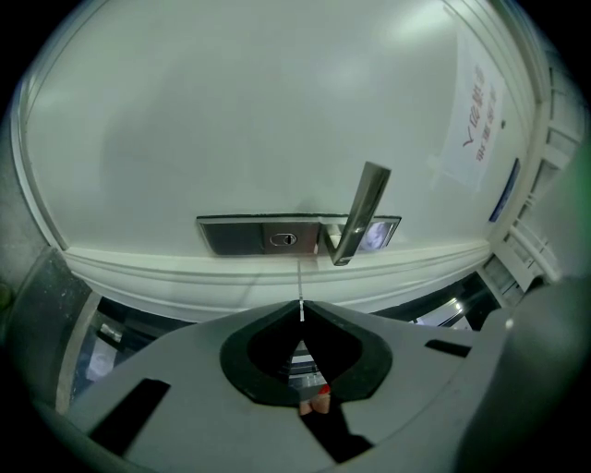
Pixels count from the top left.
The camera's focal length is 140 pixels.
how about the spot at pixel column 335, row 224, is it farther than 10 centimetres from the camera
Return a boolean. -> True
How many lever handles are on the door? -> There is one lever handle on the door.
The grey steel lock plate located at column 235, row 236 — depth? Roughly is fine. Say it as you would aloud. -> Nineteen centimetres
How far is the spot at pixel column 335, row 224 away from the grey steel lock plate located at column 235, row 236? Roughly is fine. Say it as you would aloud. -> Fourteen centimetres
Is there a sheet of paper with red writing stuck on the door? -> Yes, there is.
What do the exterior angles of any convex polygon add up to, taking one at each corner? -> They add up to 360 degrees.
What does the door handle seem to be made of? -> Shiny metal
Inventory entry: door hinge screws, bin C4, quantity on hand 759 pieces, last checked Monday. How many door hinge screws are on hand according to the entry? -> 759 pieces
